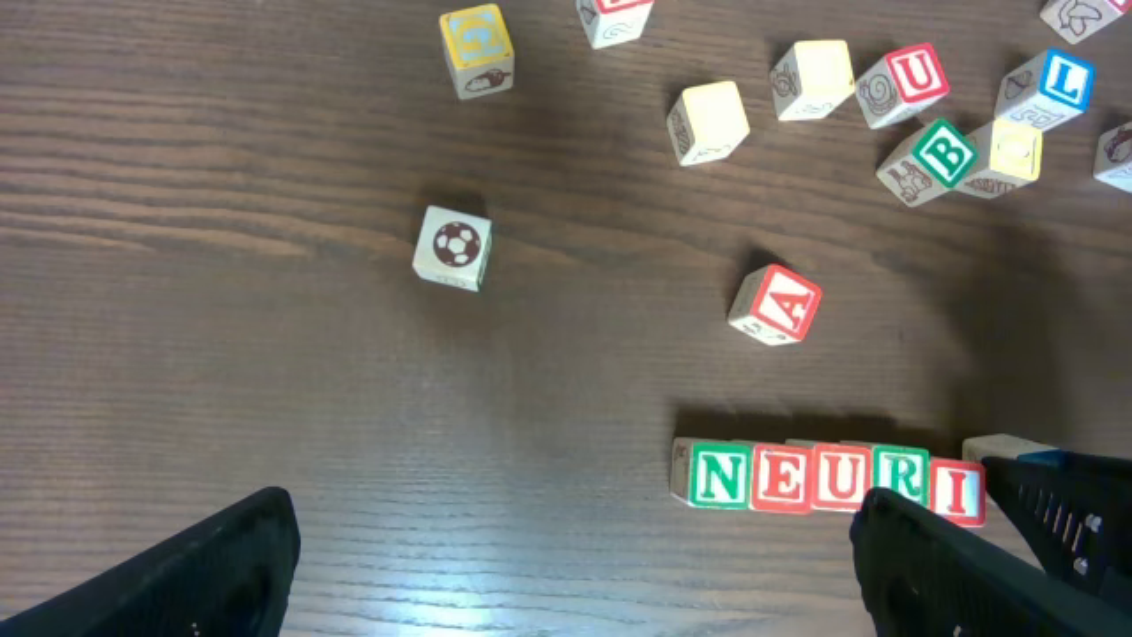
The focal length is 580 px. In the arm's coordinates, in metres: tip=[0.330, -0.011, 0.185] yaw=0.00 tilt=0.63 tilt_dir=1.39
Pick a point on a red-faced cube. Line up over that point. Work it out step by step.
Red-faced cube: at (957, 476)
Going straight down, the gripper lands at: (515, 450)
Offset right in the picture: about 0.214 m
Offset up in the picture: about -0.011 m
Picture right, in the arm's axes = (cos(yaw), sin(yaw)) = (cos(0.00), sin(0.00)) = (1.000, 0.000)
Picture up, in the arm's axes = (-sin(yaw), cos(yaw)) = (0.000, 1.000)
Move = offset right * picture right + offset up * picture up = 0.214 * (1.000, 0.000) + (-0.011) * (0.000, 1.000) = (0.214, -0.011) m
New position = tip + move = (0.330, -0.011) + (0.214, -0.011) = (0.544, -0.022) m
Distance to move = sqrt(0.214^2 + (-0.011)^2) = 0.214 m
Lined up already (within 0.02 m)? 0.214 >= 0.02, so no
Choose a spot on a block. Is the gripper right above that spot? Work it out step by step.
Block: at (492, 64)
Going straight down, the gripper lands at: (515, 450)
Offset right in the picture: about -0.017 m
Offset up in the picture: about 0.186 m
Picture right, in the arm's axes = (cos(yaw), sin(yaw)) = (cos(0.00), sin(0.00)) = (1.000, 0.000)
Picture up, in the arm's axes = (-sin(yaw), cos(yaw)) = (0.000, 1.000)
Move = offset right * picture right + offset up * picture up = -0.017 * (1.000, 0.000) + 0.186 * (0.000, 1.000) = (-0.017, 0.186) m
New position = tip + move = (0.330, -0.011) + (-0.017, 0.186) = (0.313, 0.175) m
Distance to move = sqrt((-0.017)^2 + 0.186^2) = 0.187 m
Lined up (within 0.02 m)? 0.187 >= 0.02, so no
